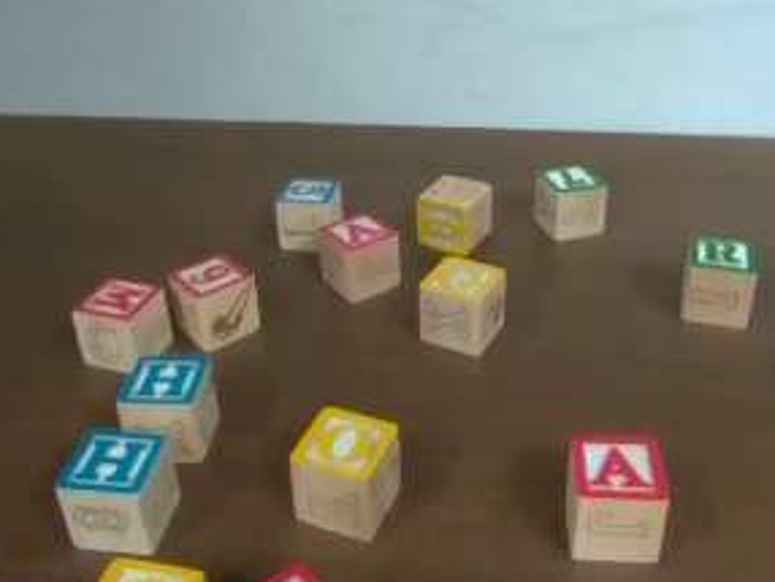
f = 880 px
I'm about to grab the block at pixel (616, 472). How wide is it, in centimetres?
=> 3.2 centimetres
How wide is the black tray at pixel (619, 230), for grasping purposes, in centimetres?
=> black tray not visible
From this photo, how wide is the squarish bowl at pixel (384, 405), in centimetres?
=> not visible
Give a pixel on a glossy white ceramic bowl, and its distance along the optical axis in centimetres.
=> glossy white ceramic bowl not found
